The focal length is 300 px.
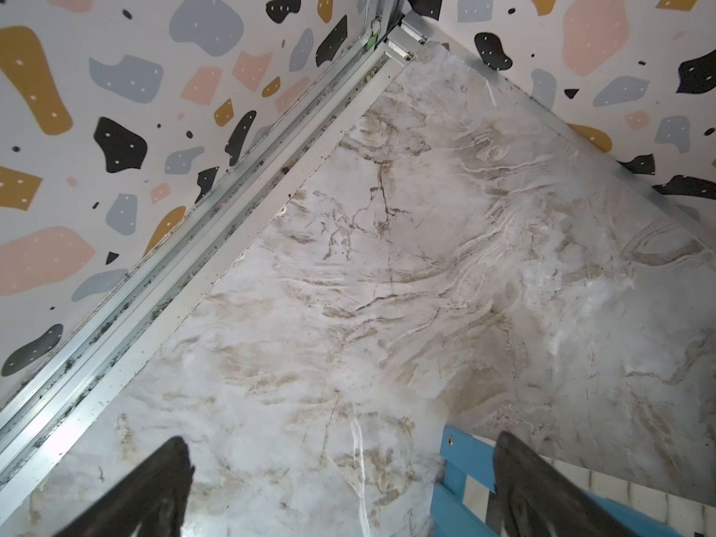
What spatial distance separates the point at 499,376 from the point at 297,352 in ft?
0.549

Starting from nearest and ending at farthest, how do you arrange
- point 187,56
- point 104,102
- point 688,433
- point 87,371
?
point 104,102 < point 187,56 < point 87,371 < point 688,433

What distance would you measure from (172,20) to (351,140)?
15.5 cm

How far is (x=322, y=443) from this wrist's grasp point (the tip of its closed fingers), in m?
0.147

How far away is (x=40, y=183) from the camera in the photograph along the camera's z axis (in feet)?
0.554

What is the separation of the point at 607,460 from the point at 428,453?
14.9cm

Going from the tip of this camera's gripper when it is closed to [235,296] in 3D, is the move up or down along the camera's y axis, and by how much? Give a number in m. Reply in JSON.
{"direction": "up", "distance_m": 0.032}

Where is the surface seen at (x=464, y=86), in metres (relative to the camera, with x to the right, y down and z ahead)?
(0.111, -0.179, 0.330)

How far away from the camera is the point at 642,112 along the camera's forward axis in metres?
0.314

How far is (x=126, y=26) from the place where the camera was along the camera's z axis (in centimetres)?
16.4

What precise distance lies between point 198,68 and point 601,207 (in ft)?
1.246

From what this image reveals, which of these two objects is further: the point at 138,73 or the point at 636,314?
the point at 636,314

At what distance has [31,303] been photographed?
0.204 m

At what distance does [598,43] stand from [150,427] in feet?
1.590

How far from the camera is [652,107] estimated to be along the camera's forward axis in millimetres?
307

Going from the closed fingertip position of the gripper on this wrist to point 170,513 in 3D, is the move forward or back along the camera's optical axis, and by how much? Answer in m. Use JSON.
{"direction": "back", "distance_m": 0.018}

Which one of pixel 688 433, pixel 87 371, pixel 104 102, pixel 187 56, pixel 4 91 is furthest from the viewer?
pixel 688 433

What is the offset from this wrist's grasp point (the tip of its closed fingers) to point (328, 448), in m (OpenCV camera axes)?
(-0.017, 0.073, 0.127)

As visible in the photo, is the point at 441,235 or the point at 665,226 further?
the point at 665,226

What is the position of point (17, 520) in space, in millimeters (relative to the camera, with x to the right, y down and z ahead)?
(-225, 156, 180)

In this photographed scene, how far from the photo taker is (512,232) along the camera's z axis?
0.292 m

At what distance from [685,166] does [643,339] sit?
0.178 meters

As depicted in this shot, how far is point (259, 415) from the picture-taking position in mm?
219

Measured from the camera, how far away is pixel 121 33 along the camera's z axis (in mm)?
163

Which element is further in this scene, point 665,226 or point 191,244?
point 665,226

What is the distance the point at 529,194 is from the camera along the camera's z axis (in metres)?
0.306

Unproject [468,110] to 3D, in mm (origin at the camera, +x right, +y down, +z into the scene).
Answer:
(113, -152, 323)
